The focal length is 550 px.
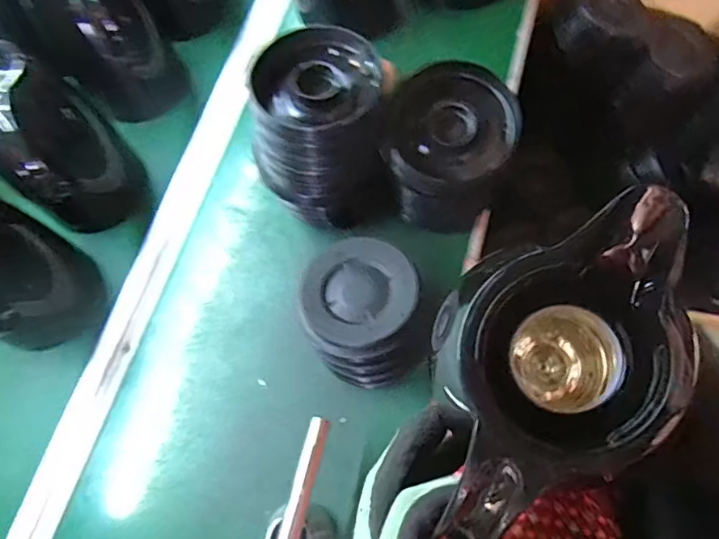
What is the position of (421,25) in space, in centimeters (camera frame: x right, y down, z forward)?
(8.3, -32.3, 73.7)

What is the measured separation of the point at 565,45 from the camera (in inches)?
29.53

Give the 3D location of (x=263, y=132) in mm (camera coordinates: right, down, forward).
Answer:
(-88, -126, 513)

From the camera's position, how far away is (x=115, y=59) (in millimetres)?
666

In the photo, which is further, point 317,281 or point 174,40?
point 174,40

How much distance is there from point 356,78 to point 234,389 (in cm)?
33.3

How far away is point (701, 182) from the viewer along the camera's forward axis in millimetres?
770

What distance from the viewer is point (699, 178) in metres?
0.781

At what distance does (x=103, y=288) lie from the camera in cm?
66.4

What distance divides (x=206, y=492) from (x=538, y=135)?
2.311 feet

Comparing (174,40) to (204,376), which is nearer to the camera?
(204,376)

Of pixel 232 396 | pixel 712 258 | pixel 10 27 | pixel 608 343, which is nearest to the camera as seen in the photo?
pixel 608 343

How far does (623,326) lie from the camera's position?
20.4cm

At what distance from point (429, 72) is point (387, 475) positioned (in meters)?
0.401

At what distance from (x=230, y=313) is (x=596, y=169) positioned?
61.5 cm

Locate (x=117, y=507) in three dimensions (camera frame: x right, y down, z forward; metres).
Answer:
(-0.237, 0.234, 0.544)

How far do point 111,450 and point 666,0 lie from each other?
932 millimetres

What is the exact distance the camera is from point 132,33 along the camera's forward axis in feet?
2.228

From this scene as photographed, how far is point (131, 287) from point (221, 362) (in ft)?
0.465

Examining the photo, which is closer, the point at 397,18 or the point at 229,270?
the point at 229,270

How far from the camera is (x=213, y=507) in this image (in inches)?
21.10

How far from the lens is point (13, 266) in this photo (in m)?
0.562

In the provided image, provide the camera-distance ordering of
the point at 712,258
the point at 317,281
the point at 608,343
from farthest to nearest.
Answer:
1. the point at 712,258
2. the point at 317,281
3. the point at 608,343
